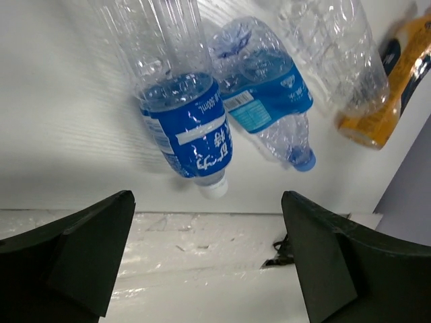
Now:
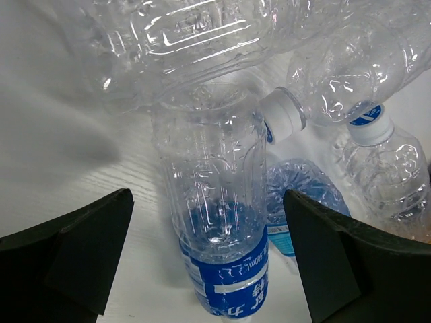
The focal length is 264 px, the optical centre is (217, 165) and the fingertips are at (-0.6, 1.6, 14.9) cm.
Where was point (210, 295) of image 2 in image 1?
[176, 149]
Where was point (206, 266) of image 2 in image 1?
[164, 115]
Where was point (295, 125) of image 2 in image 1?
out of view
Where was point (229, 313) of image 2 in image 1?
[199, 167]
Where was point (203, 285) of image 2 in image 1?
[167, 141]
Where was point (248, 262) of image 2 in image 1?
[201, 104]
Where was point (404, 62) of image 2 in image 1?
out of view
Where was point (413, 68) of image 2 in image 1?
out of view
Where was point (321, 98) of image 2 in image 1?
out of view
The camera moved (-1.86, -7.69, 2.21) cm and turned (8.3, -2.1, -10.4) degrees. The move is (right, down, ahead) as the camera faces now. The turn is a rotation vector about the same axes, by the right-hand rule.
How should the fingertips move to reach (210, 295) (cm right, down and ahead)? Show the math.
In image 1: (176, 149)
Lens distortion: small
With the camera's turn undone = (176, 149) rotated by (-8.3, 2.1, 10.4) degrees = (186, 181)
Shift in y = 181 - 295 = -114 px
Pixels from centre = 181 - 165 = 16 px
Depth = (focal length · move down - pixels from centre · move ahead) / shift = (264 · (-7.69) - 16 · 2.21) / (-114) = (-2030.16 - 35.36) / (-114) = -2065.52 / (-114) = 18.1 cm
Right of the camera = (x - centre x) · depth / focal length = (210 - 217) · 18.1 / 264 = -0.5 cm
Down from the camera = (y - centre y) · depth / focal length = (295 - 165) · 18.1 / 264 = 8.9 cm
Offset = (right, down, depth) - fingertips = (-0.5, 8.9, 18.1) - (-0.6, 1.6, 14.9) = (0.1, 7.3, 3.2) cm
Between the fingers? no
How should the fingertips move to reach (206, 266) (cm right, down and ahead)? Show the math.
In image 1: (164, 115)
Lens distortion: small
With the camera's turn undone = (164, 115) rotated by (-8.3, 2.1, 10.4) degrees = (181, 146)
Shift in y = 146 - 266 = -120 px
Pixels from centre = 146 - 165 = -19 px
Depth = (focal length · move down - pixels from centre · move ahead) / shift = (264 · (-7.69) - (-19) · 2.21) / (-120) = (-2030.16 - (-41.99)) / (-120) = -1988.17 / (-120) = 16.6 cm
Right of the camera = (x - centre x) · depth / focal length = (206 - 217) · 16.6 / 264 = -0.7 cm
Down from the camera = (y - centre y) · depth / focal length = (266 - 165) · 16.6 / 264 = 6.4 cm
Offset = (right, down, depth) - fingertips = (-0.7, 6.4, 16.6) - (-0.6, 1.6, 14.9) = (-0.1, 4.8, 1.7) cm
Between the fingers? no
